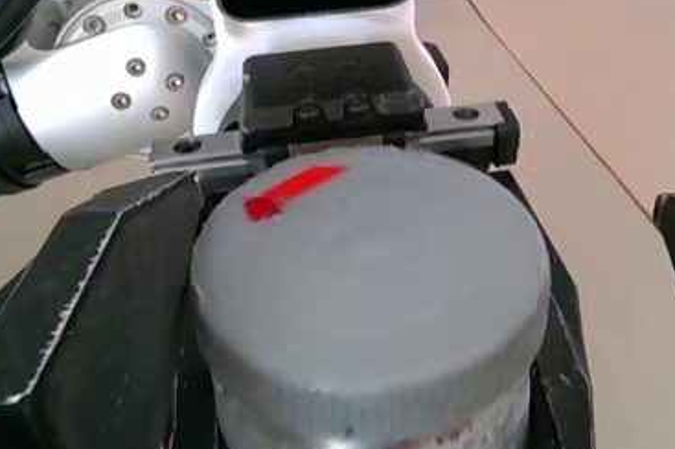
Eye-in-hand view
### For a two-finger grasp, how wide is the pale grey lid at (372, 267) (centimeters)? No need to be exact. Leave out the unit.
4

